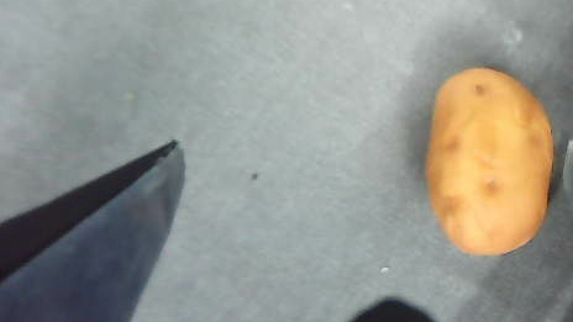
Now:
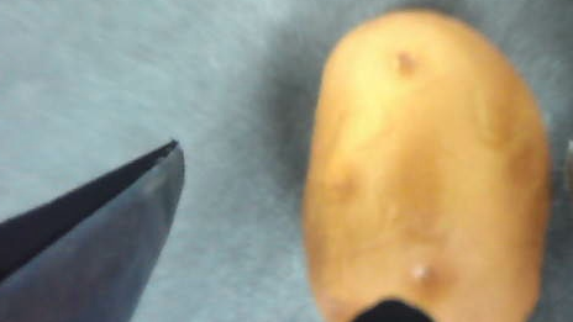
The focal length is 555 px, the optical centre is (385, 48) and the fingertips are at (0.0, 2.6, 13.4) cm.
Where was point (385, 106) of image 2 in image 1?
[470, 108]
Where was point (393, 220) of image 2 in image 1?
[475, 158]
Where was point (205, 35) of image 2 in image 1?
[368, 81]
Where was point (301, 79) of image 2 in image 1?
[418, 106]
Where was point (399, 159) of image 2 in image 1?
[477, 132]
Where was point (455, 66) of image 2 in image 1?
[503, 91]
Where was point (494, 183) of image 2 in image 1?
[522, 144]
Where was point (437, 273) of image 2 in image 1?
[496, 181]
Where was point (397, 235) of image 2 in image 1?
[477, 164]
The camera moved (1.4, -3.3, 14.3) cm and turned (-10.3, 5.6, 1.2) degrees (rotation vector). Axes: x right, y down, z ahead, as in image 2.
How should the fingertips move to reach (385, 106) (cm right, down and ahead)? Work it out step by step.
Match in image 1: (470, 108)
Lens distortion: small
With the camera's turn undone = (470, 108) rotated by (10.3, -5.6, -1.2) degrees = (415, 7)
Parallax in y = 7 − 106 = -99 px
Pixels from centre = 7 − 48 = -41 px
Depth = (focal length × move down − pixels from centre × move ahead) ÷ parallax = (555 × (-3.3) − (-41) × 14.3) ÷ (-99) = (-1831.5 − (-586.3)) ÷ (-99) = -1245.2 ÷ (-99) = 12.6 cm
Right of the camera = (x − centre x) × depth ÷ focal length = (385 − 385) × 12.6 ÷ 555 = 0.0 cm
Down from the camera = (y − centre y) × depth ÷ focal length = (106 − 48) × 12.6 ÷ 555 = 1.3 cm
Offset = (right, down, depth) − fingertips = (0.0, 1.3, 12.6) − (0.0, 2.6, 13.4) = (0.0, -1.3, -0.8) cm
Between the fingers? maybe
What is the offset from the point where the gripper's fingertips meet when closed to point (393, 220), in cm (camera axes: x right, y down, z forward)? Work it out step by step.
Match in image 1: (475, 158)
Lens distortion: small
With the camera's turn undone = (475, 158) rotated by (10.3, -5.6, -1.2) degrees = (420, 55)
Parallax in y = 55 − 220 = -165 px
Pixels from centre = 55 − 48 = 7 px
Depth = (focal length × move down − pixels from centre × move ahead) ÷ parallax = (555 × (-3.3) − 7 × 14.3) ÷ (-165) = (-1831.5 − 100.1) ÷ (-165) = -1931.6 ÷ (-165) = 11.7 cm
Right of the camera = (x − centre x) × depth ÷ focal length = (393 − 385) × 11.7 ÷ 555 = 0.2 cm
Down from the camera = (y − centre y) × depth ÷ focal length = (220 − 48) × 11.7 ÷ 555 = 3.6 cm
Offset = (right, down, depth) − fingertips = (0.2, 3.6, 11.7) − (0.0, 2.6, 13.4) = (0.2, 1.0, -1.7) cm
Between the fingers? yes
